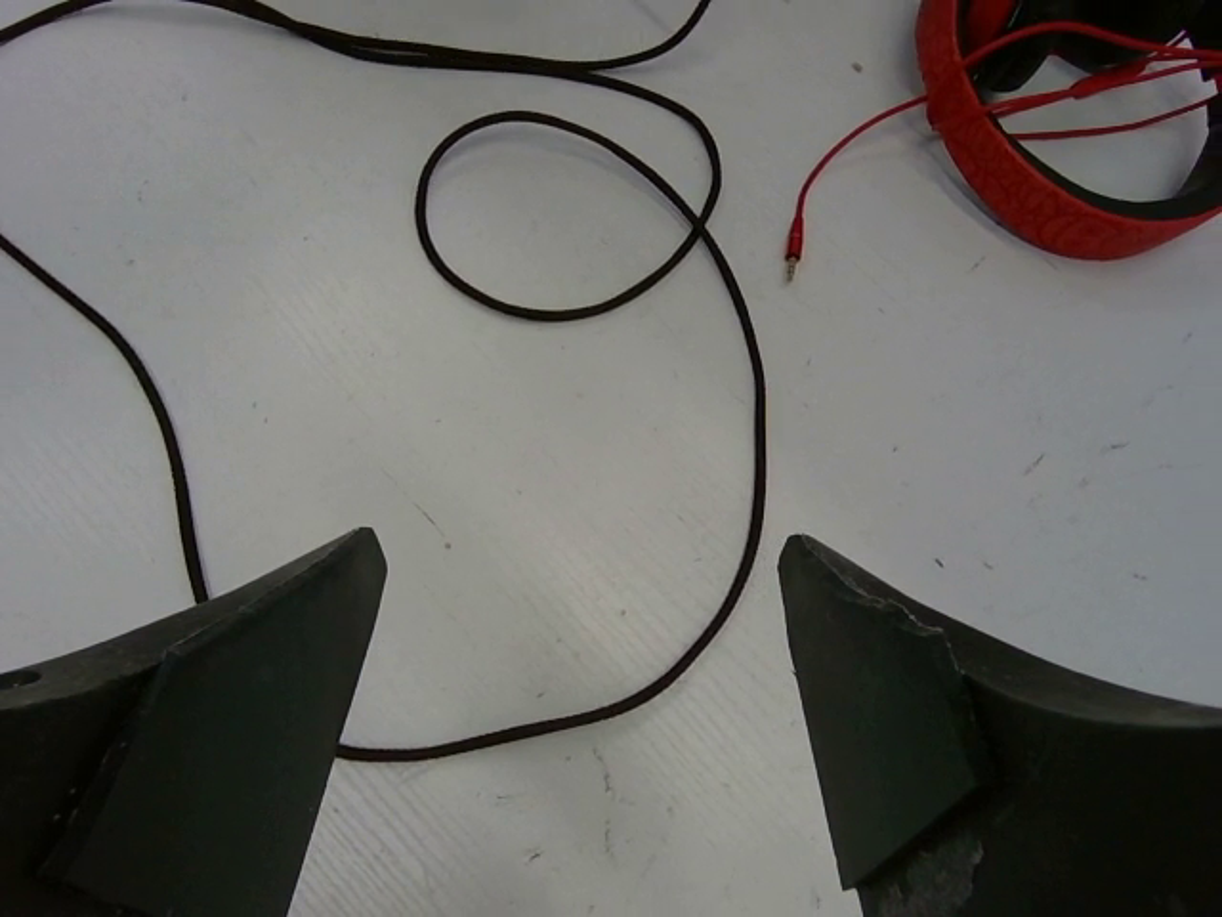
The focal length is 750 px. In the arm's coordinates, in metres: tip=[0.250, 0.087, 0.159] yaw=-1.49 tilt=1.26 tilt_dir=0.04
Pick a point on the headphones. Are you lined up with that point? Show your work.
Headphones: pixel (1045, 209)
Where the gripper would land if it went straight down: (545, 650)
Error right in the picture ≈ 0.223 m
Error up in the picture ≈ 0.201 m
Picture right, in the arm's axes = (cos(yaw), sin(yaw)) = (cos(-1.49), sin(-1.49)) = (0.081, -0.997)
Picture up, in the arm's axes = (-sin(yaw), cos(yaw)) = (0.997, 0.081)
Move = error right × picture right + error up × picture up = 0.223 × (0.081, -0.997) + 0.201 × (0.997, 0.081) = (0.218, -0.206) m
Goal = tip + move = (0.250, 0.087) + (0.218, -0.206) = (0.468, -0.119) m
Distance to move = √(0.218² + (-0.206)²) = 0.300 m
Lined up (within 0.02 m)? 0.300 ≥ 0.02, so no
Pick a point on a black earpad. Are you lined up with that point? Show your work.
Black earpad: pixel (1007, 67)
Where the gripper would land if it went straight down: (545, 650)
Error right in the picture ≈ 0.207 m
Error up in the picture ≈ 0.270 m
Picture right, in the arm's axes = (cos(yaw), sin(yaw)) = (cos(-1.49), sin(-1.49)) = (0.081, -0.997)
Picture up, in the arm's axes = (-sin(yaw), cos(yaw)) = (0.997, 0.081)
Move = error right × picture right + error up × picture up = 0.207 × (0.081, -0.997) + 0.270 × (0.997, 0.081) = (0.286, -0.185) m
Goal = tip + move = (0.250, 0.087) + (0.286, -0.185) = (0.536, -0.098) m
Distance to move = √(0.286² + (-0.185)²) = 0.341 m
Lined up (within 0.02 m)? 0.341 ≥ 0.02, so no
